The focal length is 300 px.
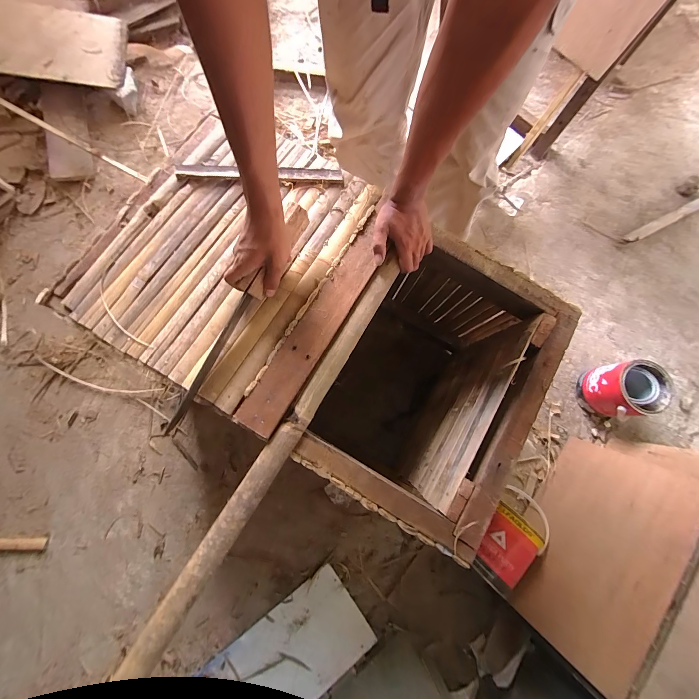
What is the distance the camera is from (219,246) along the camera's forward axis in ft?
1.645

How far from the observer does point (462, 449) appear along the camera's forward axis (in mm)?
506

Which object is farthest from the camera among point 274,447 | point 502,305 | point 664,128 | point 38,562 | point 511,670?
point 664,128

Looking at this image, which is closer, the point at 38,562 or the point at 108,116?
the point at 38,562

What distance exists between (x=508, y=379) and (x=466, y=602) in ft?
2.400

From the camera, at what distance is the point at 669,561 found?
0.584m

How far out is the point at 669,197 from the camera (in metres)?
1.076

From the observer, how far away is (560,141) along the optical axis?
3.796 ft

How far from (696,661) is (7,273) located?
1907 mm

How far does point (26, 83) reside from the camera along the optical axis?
3.408 ft

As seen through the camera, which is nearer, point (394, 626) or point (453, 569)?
point (394, 626)

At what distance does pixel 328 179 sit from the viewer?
53.4 centimetres

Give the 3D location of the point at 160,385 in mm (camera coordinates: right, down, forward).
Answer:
(-559, 107, 877)

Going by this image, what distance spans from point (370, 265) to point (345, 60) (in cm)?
36.2

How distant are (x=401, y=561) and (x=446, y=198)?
959 millimetres

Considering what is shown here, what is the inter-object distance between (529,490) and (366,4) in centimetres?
110.4

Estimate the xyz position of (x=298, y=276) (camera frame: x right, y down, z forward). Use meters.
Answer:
(-0.086, -0.123, 0.497)

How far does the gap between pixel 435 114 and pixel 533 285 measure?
34.0 cm

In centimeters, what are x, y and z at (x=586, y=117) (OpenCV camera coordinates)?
(93.5, -91.6, 116.8)

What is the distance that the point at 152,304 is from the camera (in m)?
0.476

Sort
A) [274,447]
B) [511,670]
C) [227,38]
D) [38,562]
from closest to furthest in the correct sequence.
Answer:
1. [227,38]
2. [274,447]
3. [511,670]
4. [38,562]

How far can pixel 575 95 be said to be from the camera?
3.056ft
